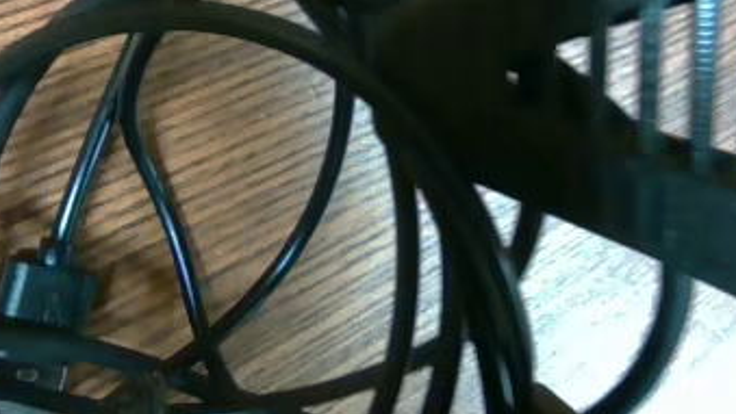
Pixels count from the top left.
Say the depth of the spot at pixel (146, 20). 8.7cm
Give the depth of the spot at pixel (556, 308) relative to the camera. 18.8cm
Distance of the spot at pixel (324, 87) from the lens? 14.9cm
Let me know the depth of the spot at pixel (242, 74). 13.9cm
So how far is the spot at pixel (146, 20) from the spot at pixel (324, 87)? 6.4cm
